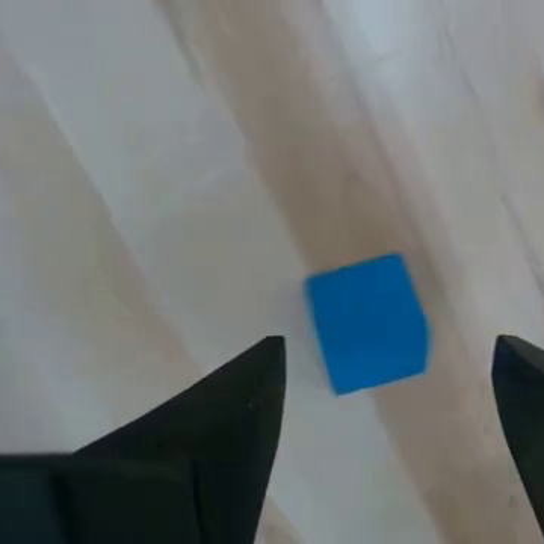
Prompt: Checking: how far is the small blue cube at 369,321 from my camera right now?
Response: Maybe 14.5 cm.

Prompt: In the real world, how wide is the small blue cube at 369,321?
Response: 3.3 cm wide.

